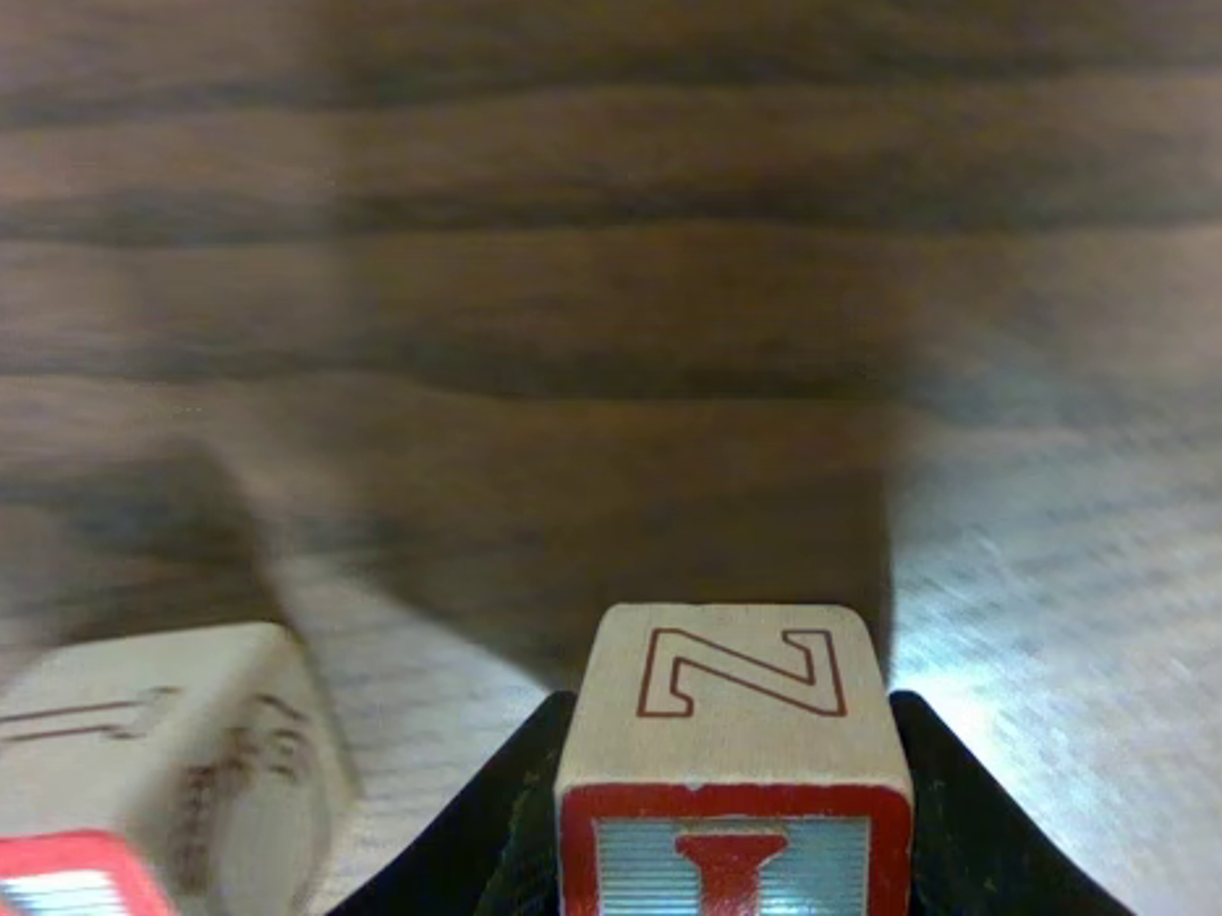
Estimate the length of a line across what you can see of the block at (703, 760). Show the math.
Actual span ≈ 2.9 cm
Edges: (561, 760), (904, 760)
Apparent span = 904 - 561 = 343 px
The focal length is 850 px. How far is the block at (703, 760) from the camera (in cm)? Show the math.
Distance = focal length × actual span / apparent span = 850 × 2.9 / 343 = 7.2 cm
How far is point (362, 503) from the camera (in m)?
0.09
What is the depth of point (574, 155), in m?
0.08
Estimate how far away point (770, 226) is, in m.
0.08
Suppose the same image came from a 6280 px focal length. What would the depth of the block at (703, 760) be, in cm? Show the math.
Distance = focal length × actual span / apparent span = 6280 × 2.9 / 343 = 53.1 cm
